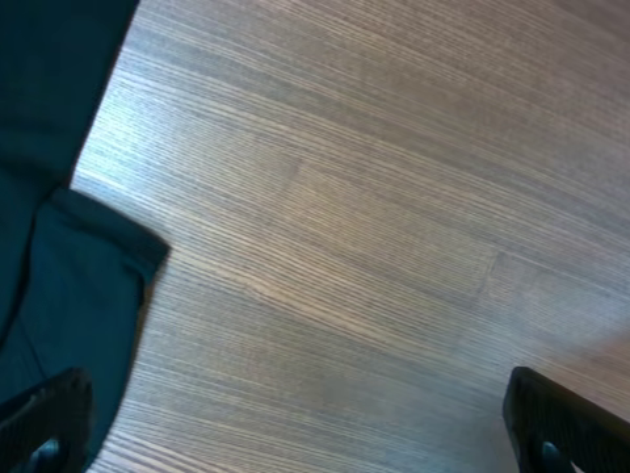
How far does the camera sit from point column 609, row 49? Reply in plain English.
Looks like 33 cm.
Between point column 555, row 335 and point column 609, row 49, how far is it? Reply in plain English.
Just about 22 cm.
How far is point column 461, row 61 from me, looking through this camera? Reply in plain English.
Maybe 31 cm.
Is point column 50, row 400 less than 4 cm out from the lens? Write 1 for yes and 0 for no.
0
